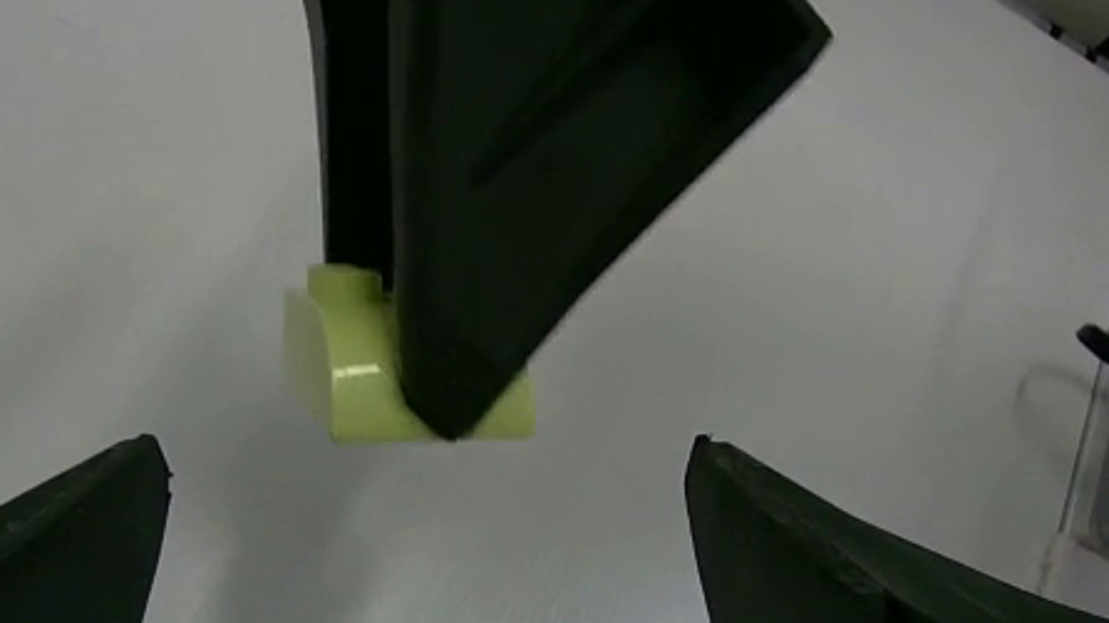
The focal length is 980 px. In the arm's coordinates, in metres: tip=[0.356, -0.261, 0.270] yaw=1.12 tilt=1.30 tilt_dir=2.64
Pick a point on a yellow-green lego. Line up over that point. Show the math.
Yellow-green lego: at (338, 318)
Spot straight below the gripper: (422, 464)
Gap right in the picture ≈ -0.014 m
Gap up in the picture ≈ 0.020 m
Picture right, in the arm's axes = (cos(yaw), sin(yaw)) = (cos(1.12), sin(1.12)) = (0.436, 0.900)
Picture up, in the arm's axes = (-sin(yaw), cos(yaw)) = (-0.900, 0.436)
Move = gap right × picture right + gap up × picture up = -0.014 × (0.436, 0.900) + 0.020 × (-0.900, 0.436) = (-0.024, -0.004) m
Goal = tip + move = (0.356, -0.261) + (-0.024, -0.004) = (0.332, -0.265) m
Distance to move = √((-0.024)² + (-0.004)²) = 0.024 m
Lined up already (within 0.02 m)? 0.024 ≥ 0.02, so no
